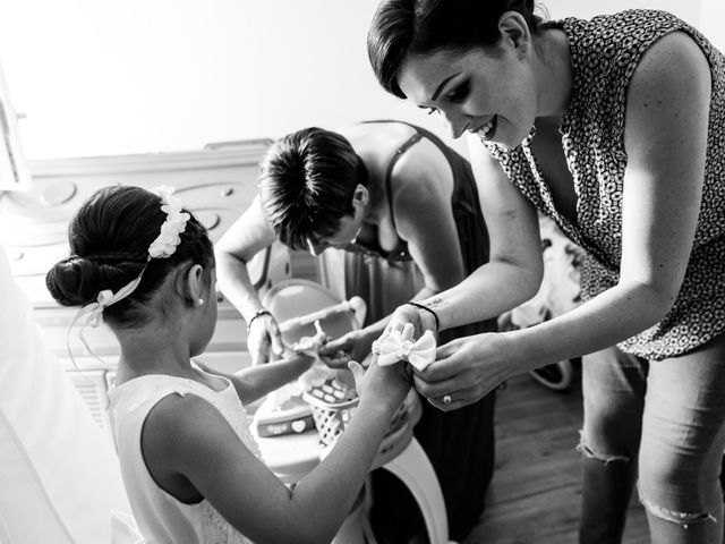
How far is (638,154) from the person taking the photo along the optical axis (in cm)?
80

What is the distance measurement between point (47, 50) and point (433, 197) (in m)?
1.50

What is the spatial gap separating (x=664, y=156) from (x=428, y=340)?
0.37 m

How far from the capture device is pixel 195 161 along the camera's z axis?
6.03ft

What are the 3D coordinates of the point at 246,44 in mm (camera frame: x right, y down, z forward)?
(-380, -744, 2109)

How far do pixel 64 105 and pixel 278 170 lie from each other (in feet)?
4.24

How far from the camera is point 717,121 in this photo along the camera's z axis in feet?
2.81

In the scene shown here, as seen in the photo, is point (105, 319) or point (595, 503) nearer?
point (105, 319)

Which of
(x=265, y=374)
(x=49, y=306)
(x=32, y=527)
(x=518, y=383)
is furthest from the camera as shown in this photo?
(x=518, y=383)

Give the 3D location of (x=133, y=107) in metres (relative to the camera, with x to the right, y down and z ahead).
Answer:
(-0.77, -0.55, 2.16)

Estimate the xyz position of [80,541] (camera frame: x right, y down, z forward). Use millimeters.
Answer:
(-456, 436, 1044)

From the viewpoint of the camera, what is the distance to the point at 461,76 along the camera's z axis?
0.81 metres

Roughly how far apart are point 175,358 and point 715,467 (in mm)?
845

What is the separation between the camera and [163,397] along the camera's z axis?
81cm

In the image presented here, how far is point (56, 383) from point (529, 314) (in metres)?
1.66

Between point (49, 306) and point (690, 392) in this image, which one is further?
point (49, 306)

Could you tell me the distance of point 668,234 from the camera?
800 millimetres

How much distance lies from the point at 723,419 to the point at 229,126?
5.71 feet

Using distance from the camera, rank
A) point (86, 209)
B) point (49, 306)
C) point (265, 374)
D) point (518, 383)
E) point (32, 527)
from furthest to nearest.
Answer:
point (518, 383) > point (49, 306) > point (265, 374) > point (32, 527) > point (86, 209)

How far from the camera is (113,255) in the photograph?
2.65 feet

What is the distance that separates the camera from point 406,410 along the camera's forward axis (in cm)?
134

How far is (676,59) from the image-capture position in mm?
767

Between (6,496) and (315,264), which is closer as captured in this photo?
(6,496)
